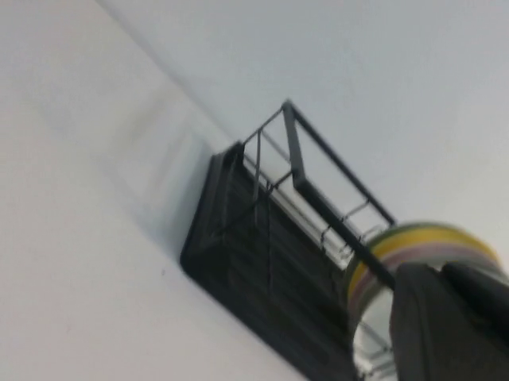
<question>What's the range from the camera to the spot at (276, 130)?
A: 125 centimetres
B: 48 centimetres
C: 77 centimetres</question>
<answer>C</answer>
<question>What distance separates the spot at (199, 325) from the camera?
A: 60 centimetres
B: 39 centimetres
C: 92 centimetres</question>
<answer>B</answer>
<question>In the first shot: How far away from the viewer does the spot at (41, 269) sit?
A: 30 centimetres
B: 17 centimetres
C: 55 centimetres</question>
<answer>A</answer>
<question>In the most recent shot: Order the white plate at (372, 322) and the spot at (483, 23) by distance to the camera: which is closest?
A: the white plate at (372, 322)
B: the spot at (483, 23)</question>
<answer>A</answer>
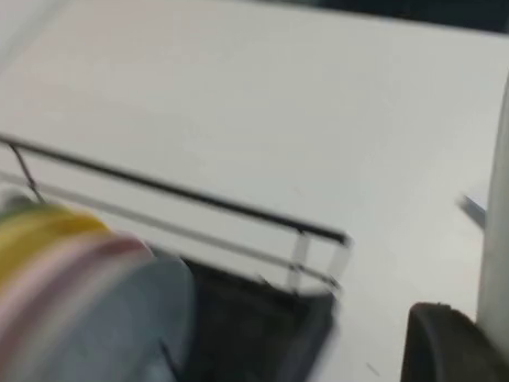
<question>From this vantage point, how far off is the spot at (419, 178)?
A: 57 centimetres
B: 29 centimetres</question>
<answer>A</answer>
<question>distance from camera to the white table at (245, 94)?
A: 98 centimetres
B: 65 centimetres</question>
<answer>B</answer>
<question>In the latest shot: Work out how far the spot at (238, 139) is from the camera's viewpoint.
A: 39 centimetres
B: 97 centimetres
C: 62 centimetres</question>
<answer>C</answer>
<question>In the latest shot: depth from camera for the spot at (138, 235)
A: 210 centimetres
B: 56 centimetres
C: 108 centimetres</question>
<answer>B</answer>
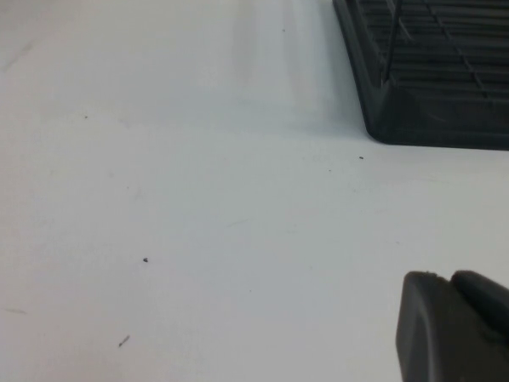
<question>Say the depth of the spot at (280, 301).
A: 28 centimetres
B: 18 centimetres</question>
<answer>A</answer>
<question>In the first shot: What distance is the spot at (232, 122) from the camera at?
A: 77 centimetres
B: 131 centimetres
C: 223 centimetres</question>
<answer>A</answer>
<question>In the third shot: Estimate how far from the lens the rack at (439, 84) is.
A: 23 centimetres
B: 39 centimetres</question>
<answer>B</answer>
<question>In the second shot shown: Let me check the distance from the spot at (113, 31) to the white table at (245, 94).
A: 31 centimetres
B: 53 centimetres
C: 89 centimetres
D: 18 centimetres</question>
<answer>D</answer>
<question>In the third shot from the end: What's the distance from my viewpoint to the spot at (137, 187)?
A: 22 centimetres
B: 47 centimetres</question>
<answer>B</answer>
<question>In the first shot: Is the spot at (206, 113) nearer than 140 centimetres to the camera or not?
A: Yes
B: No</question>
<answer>A</answer>
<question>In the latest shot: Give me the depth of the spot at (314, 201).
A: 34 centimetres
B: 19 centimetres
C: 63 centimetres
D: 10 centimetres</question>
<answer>A</answer>
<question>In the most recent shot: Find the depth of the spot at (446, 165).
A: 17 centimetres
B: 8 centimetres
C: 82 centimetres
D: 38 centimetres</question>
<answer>D</answer>
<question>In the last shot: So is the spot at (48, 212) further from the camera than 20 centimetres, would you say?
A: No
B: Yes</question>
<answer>B</answer>
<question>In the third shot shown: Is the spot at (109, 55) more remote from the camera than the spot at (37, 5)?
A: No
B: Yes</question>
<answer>A</answer>
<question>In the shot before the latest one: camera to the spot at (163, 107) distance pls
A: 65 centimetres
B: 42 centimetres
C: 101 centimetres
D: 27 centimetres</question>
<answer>A</answer>
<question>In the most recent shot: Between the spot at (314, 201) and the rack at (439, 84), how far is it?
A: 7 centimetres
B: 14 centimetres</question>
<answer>B</answer>
